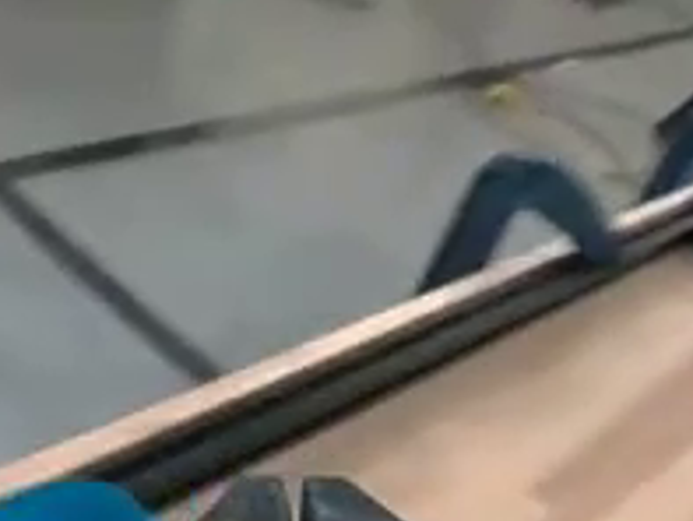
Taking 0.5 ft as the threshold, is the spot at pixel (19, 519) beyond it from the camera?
Yes
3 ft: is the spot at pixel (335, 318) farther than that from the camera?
Yes
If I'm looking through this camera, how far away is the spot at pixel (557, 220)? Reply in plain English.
The depth is 2.2 ft.
